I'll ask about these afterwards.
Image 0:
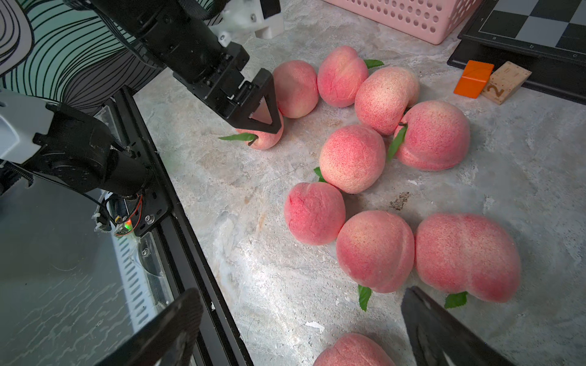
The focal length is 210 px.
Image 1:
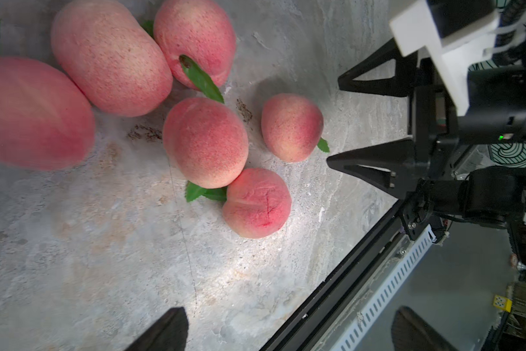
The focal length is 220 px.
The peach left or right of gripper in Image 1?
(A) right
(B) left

B

